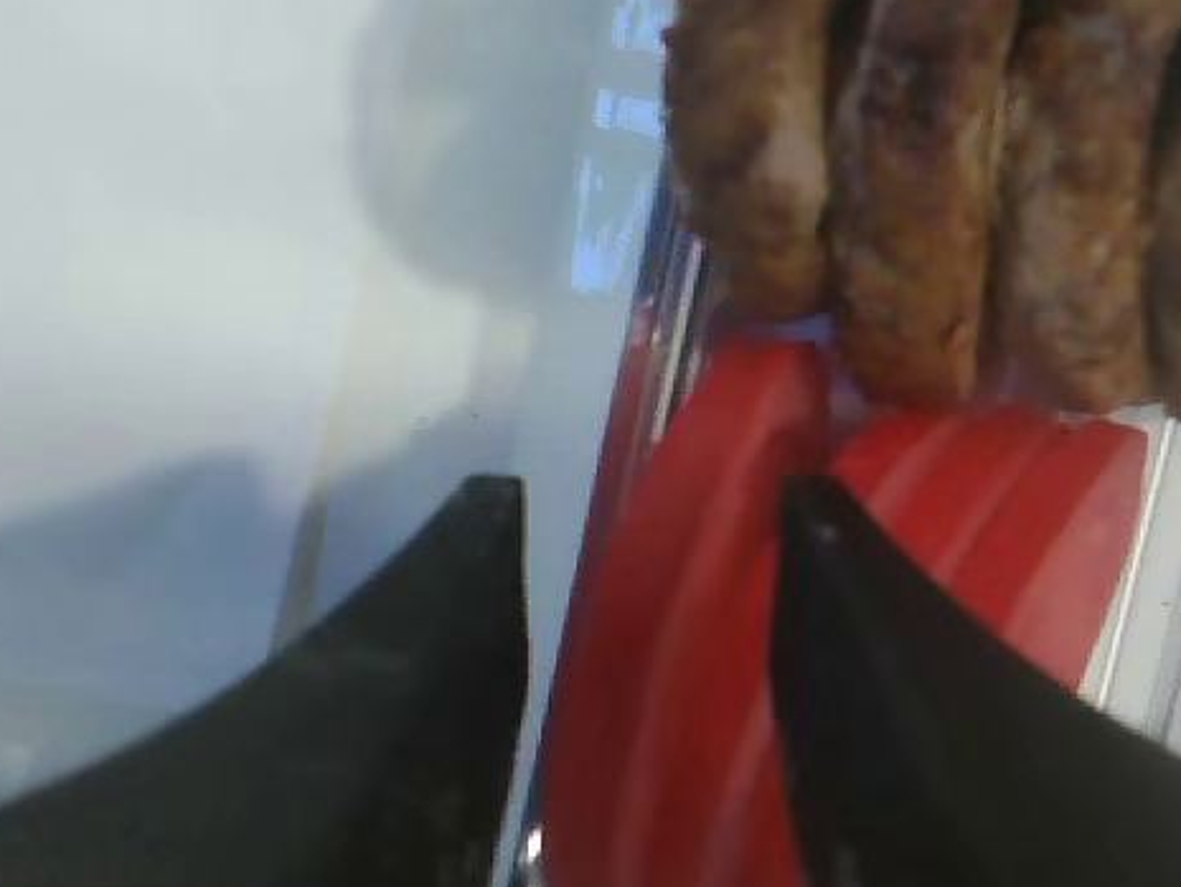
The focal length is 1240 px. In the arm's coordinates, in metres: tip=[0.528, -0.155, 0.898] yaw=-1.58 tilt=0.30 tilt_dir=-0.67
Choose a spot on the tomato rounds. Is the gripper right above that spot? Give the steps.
Tomato rounds: pixel (692, 710)
Where the gripper would land: (650, 561)
Offset right in the image ≈ 0.003 m
Offset up in the image ≈ -0.014 m
Image right, in the arm's axes = (cos(yaw), sin(yaw)) = (cos(-1.58), sin(-1.58)) = (-0.009, -1.000)
Image up, in the arm's axes = (-sin(yaw), cos(yaw)) = (1.000, -0.009)
Move = offset right × image right + offset up × image up = 0.003 × (-0.009, -1.000) + (-0.014) × (1.000, -0.009) = (-0.014, -0.003) m
Goal = tip + move = (0.528, -0.155) + (-0.014, -0.003) = (0.514, -0.158) m
Length of the move = √((-0.014)² + (-0.003)²) = 0.014 m
Lined up (within 0.02 m)? 0.014 < 0.02, so yes
